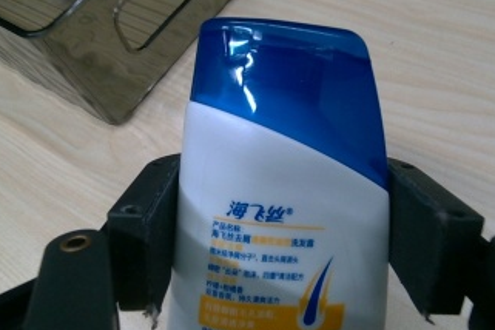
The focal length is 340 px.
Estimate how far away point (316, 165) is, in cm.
7.5
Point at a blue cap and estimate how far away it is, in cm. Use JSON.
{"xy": [284, 76], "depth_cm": 7.7}
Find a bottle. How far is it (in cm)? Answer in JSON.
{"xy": [279, 269], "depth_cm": 7.2}
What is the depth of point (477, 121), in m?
0.18
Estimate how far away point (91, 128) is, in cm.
21.2
